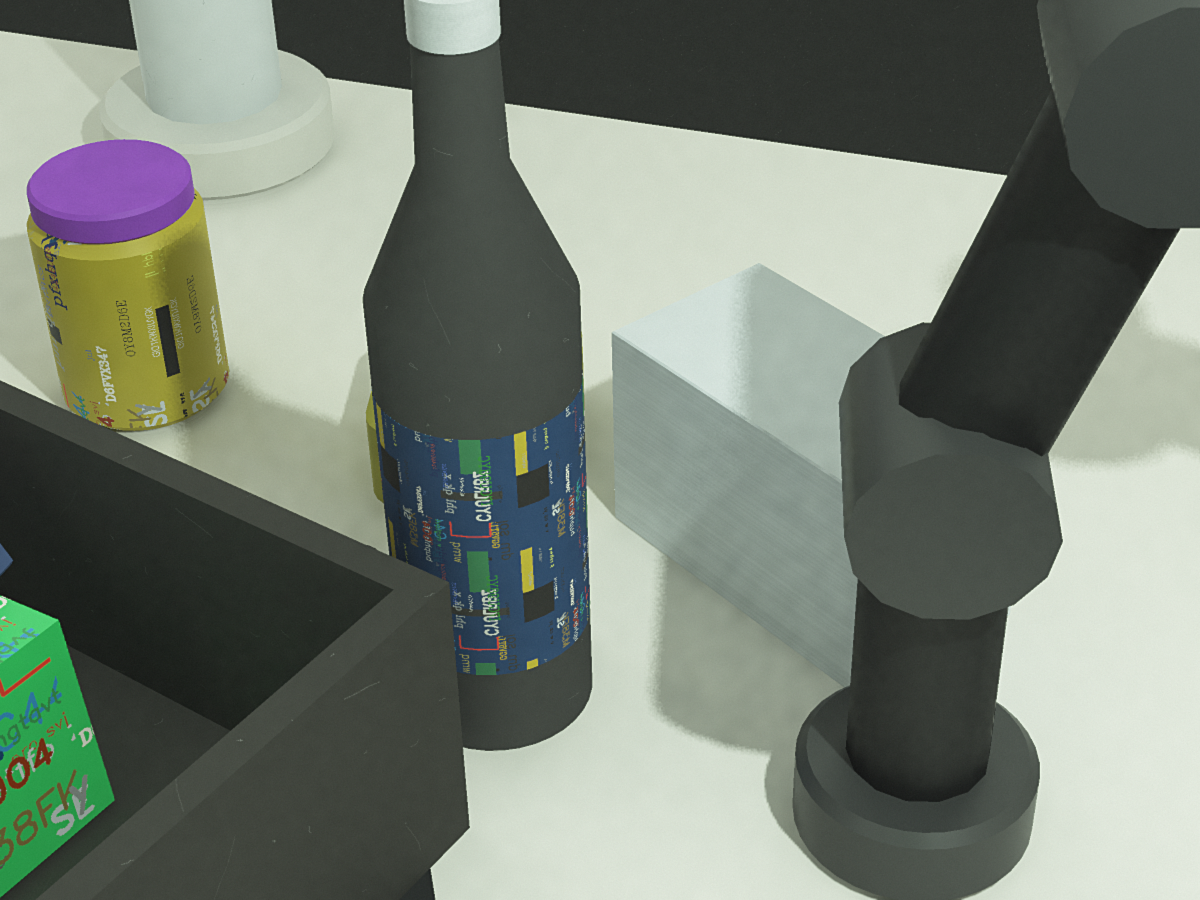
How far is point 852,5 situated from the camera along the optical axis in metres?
3.138

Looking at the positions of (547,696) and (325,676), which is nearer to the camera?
(325,676)

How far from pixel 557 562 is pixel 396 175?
0.464m

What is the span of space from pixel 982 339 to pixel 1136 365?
0.411 metres

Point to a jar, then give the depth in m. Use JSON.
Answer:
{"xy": [127, 283], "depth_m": 0.923}

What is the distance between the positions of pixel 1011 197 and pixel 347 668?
0.837 ft

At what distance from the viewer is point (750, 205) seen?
3.721 feet

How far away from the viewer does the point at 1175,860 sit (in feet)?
2.465

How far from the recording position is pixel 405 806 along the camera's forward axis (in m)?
0.725

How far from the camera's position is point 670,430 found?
85.2cm

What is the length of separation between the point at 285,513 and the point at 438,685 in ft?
0.270

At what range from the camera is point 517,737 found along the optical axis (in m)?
0.800

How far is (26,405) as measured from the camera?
0.788m

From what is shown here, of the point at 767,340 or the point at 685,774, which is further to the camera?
the point at 767,340

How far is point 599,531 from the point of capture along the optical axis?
910 mm

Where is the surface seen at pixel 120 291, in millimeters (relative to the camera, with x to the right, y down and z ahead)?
(-214, -71, 925)

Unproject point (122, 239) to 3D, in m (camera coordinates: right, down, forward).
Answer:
(-0.211, -0.093, 0.913)

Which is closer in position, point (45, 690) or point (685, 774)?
point (45, 690)
